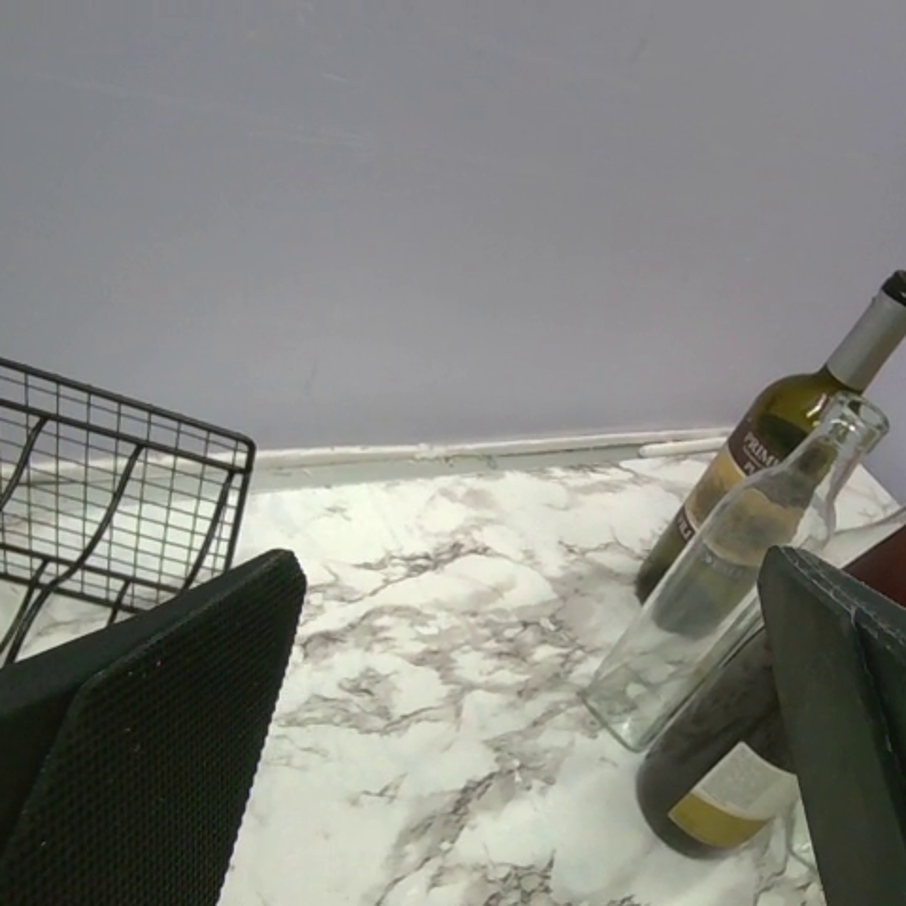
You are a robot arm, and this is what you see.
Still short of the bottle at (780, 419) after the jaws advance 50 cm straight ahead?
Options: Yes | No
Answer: No
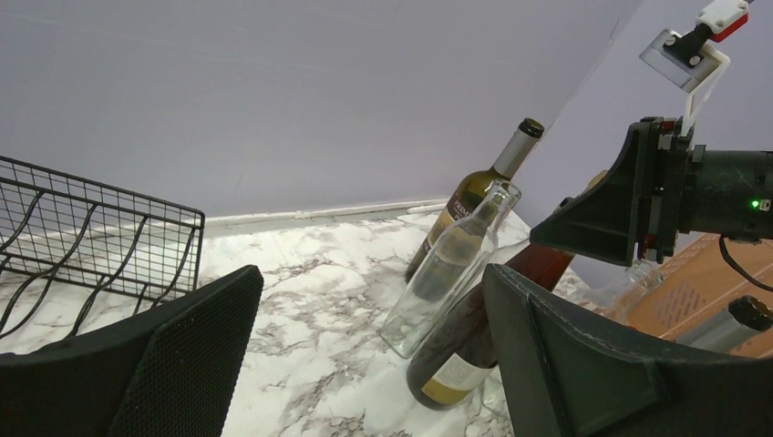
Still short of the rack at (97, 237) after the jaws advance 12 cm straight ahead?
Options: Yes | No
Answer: Yes
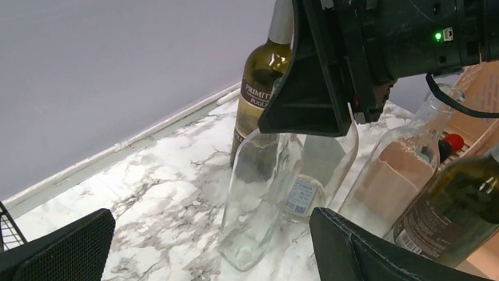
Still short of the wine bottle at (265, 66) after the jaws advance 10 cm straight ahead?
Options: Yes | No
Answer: Yes
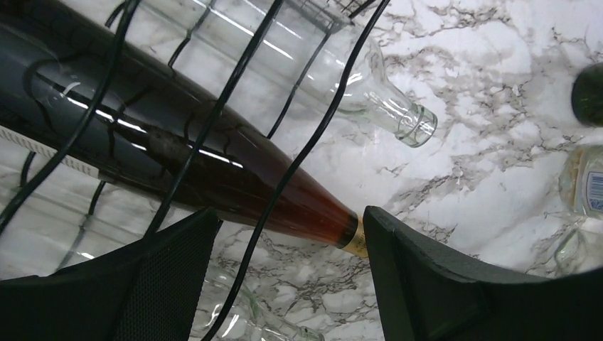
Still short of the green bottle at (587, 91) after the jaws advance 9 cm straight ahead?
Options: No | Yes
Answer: Yes
